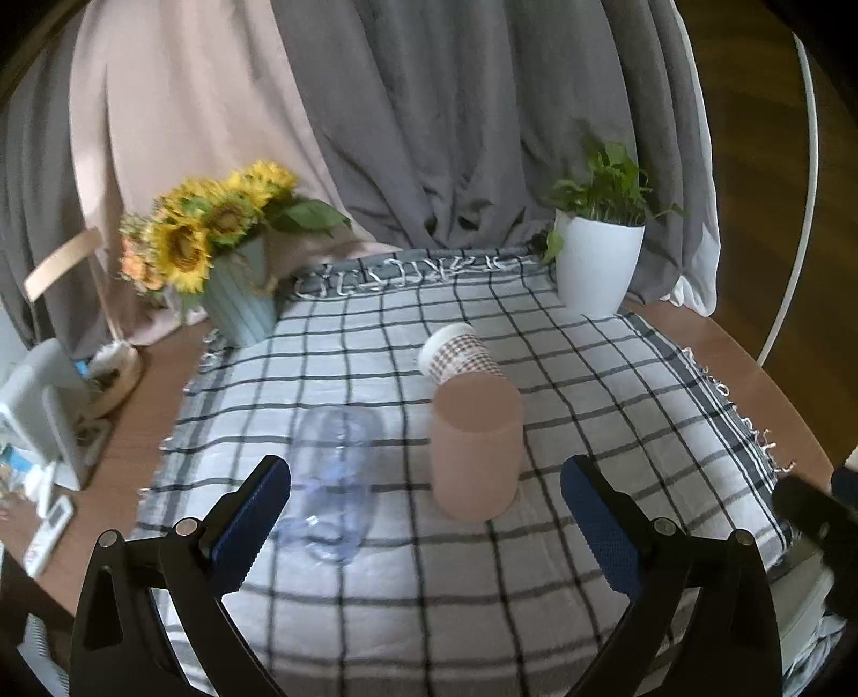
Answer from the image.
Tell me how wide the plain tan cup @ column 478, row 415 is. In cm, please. 6.3
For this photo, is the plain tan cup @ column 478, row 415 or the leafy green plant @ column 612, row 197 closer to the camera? plain tan cup
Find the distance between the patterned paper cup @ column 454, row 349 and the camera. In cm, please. 32.0
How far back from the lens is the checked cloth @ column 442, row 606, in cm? 19.0
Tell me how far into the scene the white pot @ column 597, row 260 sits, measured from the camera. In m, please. 0.398
